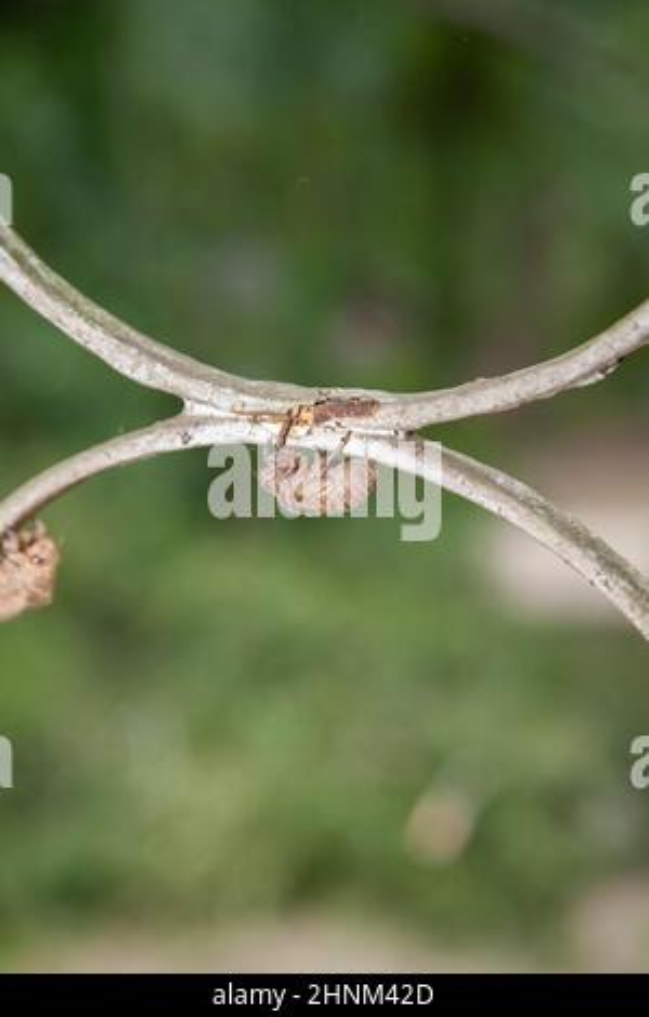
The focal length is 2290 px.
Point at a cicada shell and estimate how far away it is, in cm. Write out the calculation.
Location: (316, 481)
Endpoints: (260, 477), (375, 485)
Size in the image = √((375 - 260)² + (485 - 477)²) = 115 px
Physical size ≈ 2.4 cm
Depth = focal length · physical size / size in the image = 2290 · 2.4 / 115 = 47.8 cm
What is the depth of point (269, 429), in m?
0.476
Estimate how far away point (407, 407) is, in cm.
46.1
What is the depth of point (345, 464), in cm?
47.6
